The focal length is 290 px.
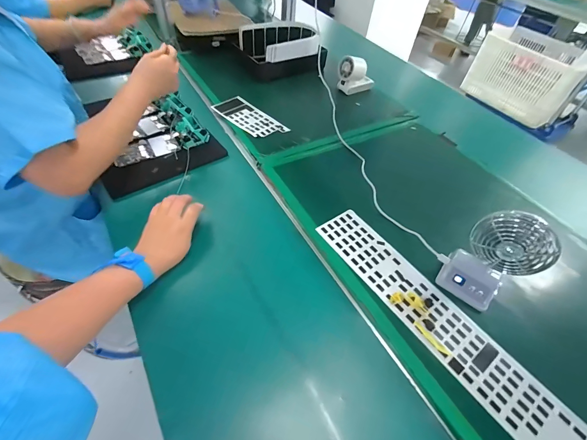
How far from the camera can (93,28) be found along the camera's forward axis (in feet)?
2.46

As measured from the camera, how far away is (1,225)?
1.796ft

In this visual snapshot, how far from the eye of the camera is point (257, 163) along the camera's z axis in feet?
2.09

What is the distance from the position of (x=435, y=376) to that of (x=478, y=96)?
2.41 meters

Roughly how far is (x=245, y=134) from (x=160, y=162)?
200mm

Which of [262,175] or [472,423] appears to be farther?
[262,175]

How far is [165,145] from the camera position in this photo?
0.65m

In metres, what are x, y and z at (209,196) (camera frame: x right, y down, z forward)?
(-0.170, -0.047, 0.591)

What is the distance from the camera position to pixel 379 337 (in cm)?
42.9

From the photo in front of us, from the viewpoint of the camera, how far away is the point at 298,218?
560 mm

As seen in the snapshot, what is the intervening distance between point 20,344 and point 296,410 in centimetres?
32.5

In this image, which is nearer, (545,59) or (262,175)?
(262,175)

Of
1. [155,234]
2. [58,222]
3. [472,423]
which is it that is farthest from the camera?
[58,222]

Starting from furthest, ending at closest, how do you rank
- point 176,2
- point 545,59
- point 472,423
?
point 545,59, point 176,2, point 472,423

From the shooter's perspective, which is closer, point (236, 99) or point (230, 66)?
point (236, 99)

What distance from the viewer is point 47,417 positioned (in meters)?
0.23

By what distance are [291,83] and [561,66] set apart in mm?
1795

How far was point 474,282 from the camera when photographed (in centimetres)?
46.1

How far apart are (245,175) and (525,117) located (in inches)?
89.02

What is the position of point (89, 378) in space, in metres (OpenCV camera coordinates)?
(-0.544, 0.425, 0.783)

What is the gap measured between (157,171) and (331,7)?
183.5 cm

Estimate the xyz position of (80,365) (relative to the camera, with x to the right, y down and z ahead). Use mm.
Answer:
(-571, 392, 788)

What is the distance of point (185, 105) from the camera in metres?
0.71
